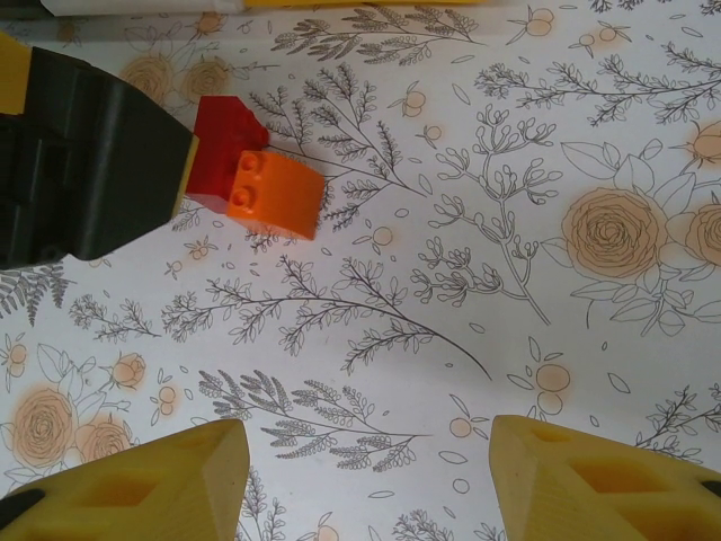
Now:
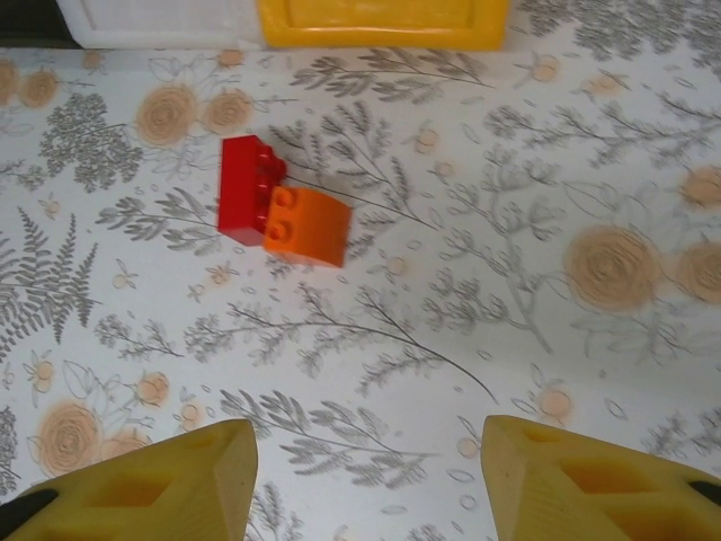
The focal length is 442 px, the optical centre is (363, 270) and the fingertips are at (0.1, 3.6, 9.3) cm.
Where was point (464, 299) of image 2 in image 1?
[455, 269]
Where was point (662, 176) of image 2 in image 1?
[668, 133]
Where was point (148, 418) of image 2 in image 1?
[124, 402]
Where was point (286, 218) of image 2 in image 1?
[251, 183]
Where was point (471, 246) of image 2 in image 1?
[462, 212]
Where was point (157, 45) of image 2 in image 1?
[132, 11]
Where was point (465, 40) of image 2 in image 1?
out of view
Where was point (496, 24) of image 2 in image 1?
out of view
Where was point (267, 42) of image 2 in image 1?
[245, 3]
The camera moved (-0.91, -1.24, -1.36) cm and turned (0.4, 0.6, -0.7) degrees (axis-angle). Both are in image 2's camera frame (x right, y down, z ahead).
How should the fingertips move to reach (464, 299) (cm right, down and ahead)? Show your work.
In image 1: (455, 269)
Lens distortion: small
Corrected for the turn = (455, 269) rotated by (-0.4, -0.6, 0.7) degrees = (450, 273)
Parallax in y = 273 - 299 = -26 px
Pixels from centre = 273 - 270 = 3 px
Depth = (focal length × move down - pixels from centre × move ahead) / parallax = (442 × (-1.24) - 3 × (-1.36)) / (-26) = (-548.08 - (-4.08)) / (-26) = -544 / (-26) = 20.9 cm
Right of the camera = (x - centre x) × depth / focal length = (464 - 363) × 20.9 / 442 = 4.8 cm
Down from the camera = (y - centre y) × depth / focal length = (299 - 270) × 20.9 / 442 = 1.4 cm
Offset = (right, down, depth) - fingertips = (4.8, 1.4, 20.9) - (0.1, 3.6, 9.3) = (4.7, -2.2, 11.6) cm
Between the fingers? no
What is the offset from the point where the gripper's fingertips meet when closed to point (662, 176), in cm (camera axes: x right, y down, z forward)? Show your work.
In image 1: (668, 133)
Lens distortion: small
Corrected for the turn = (668, 133) rotated by (-0.4, -0.6, 0.7) degrees = (662, 141)
Parallax in y = 141 - 176 = -35 px
Pixels from centre = 141 - 270 = -129 px
Depth = (focal length × move down - pixels from centre × move ahead) / parallax = (442 × (-1.24) - (-129) × (-1.36)) / (-35) = (-548.08 - 175.44) / (-35) = -723.52 / (-35) = 20.7 cm
Right of the camera ≈ 14.2 cm
Down from the camera ≈ -4.5 cm
Offset = (right, down, depth) - fingertips = (14.2, -4.5, 20.7) - (0.1, 3.6, 9.3) = (14.1, -8.1, 11.4) cm
Between the fingers? no
